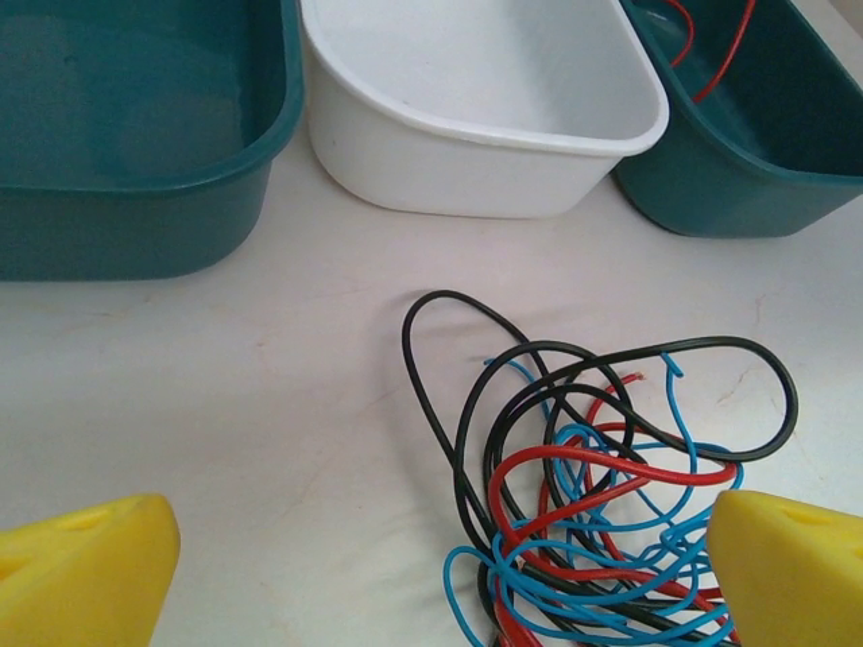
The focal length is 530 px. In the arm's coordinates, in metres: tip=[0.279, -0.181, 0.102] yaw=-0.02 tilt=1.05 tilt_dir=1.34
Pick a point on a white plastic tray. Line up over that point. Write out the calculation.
White plastic tray: pixel (492, 108)
Spot straight below the gripper: (345, 577)
Offset right in the image ≈ 0.059 m
Offset up in the image ≈ 0.238 m
Image right, in the arm's axes = (cos(yaw), sin(yaw)) = (cos(-0.02), sin(-0.02)) = (1.000, -0.020)
Image up, in the arm's axes = (-sin(yaw), cos(yaw)) = (0.020, 1.000)
Move = offset right × image right + offset up × image up = 0.059 × (1.000, -0.020) + 0.238 × (0.020, 1.000) = (0.064, 0.237) m
Target = tip + move = (0.279, -0.181) + (0.064, 0.237) = (0.343, 0.056) m
Length of the move = √(0.064² + 0.237²) = 0.245 m
Lined up before moving (within 0.02 m)? 0.245 ≥ 0.02, so no
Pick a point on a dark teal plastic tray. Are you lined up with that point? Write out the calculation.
Dark teal plastic tray: pixel (149, 113)
Spot straight below the gripper: (345, 577)
Offset right in the image ≈ -0.100 m
Offset up in the image ≈ 0.171 m
Image right, in the arm's axes = (cos(yaw), sin(yaw)) = (cos(-0.02), sin(-0.02)) = (1.000, -0.020)
Image up, in the arm's axes = (-sin(yaw), cos(yaw)) = (0.020, 1.000)
Move = offset right × image right + offset up × image up = -0.100 × (1.000, -0.020) + 0.171 × (0.020, 1.000) = (-0.097, 0.173) m
Target = tip + move = (0.279, -0.181) + (-0.097, 0.173) = (0.182, -0.008) m
Length of the move = √((-0.097)² + 0.173²) = 0.198 m
Lined up (within 0.02 m)? 0.198 ≥ 0.02, so no
